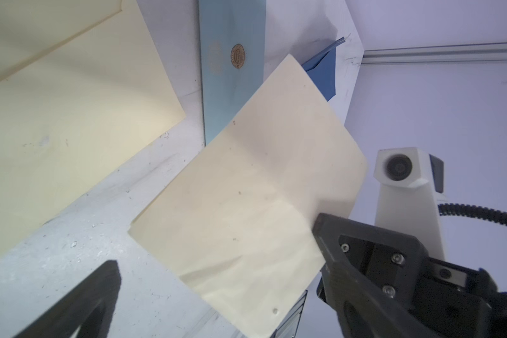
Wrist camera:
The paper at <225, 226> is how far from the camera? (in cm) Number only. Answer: 11.5
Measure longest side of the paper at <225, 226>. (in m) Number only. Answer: 0.142
